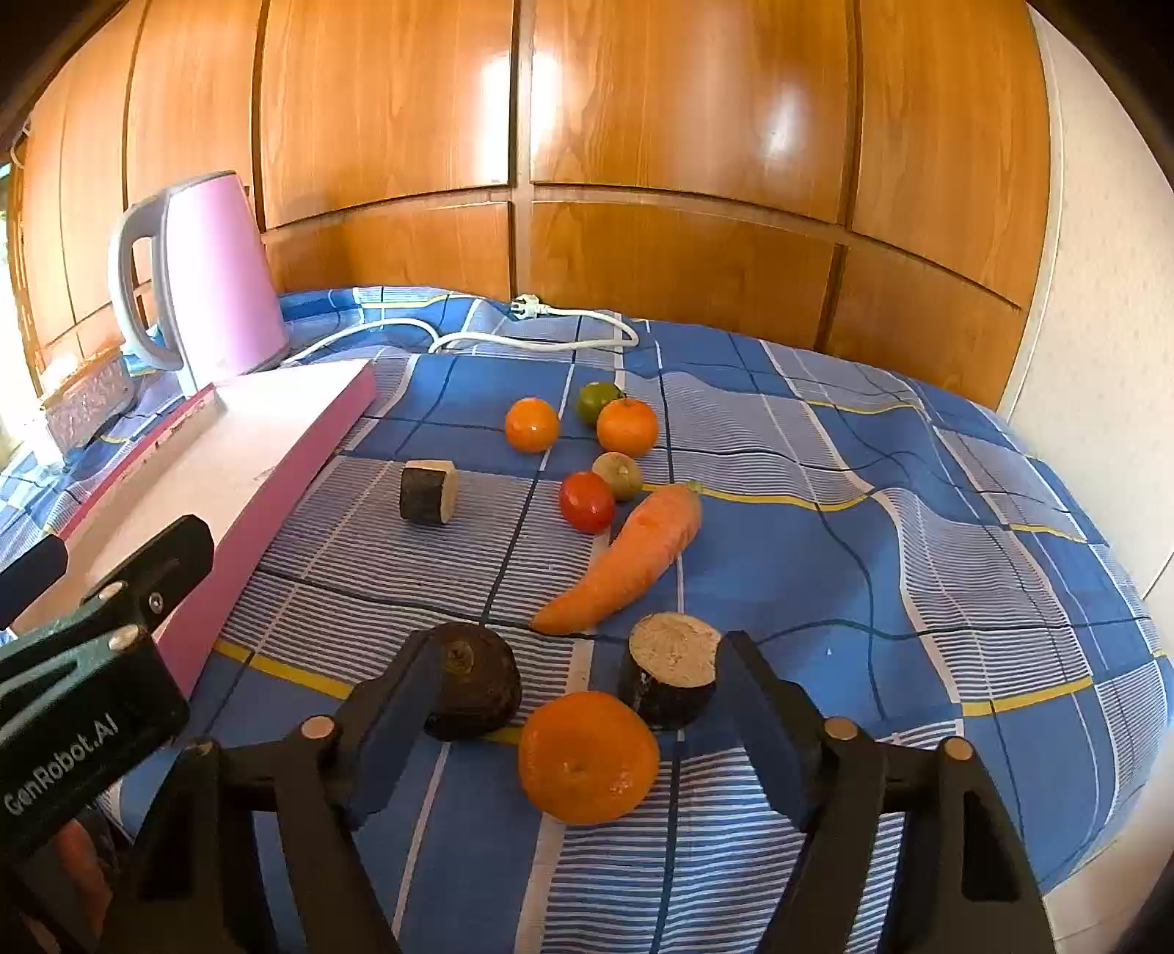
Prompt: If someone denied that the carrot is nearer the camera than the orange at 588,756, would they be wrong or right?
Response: Right

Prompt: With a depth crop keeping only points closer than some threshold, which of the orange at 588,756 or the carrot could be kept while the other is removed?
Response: The orange

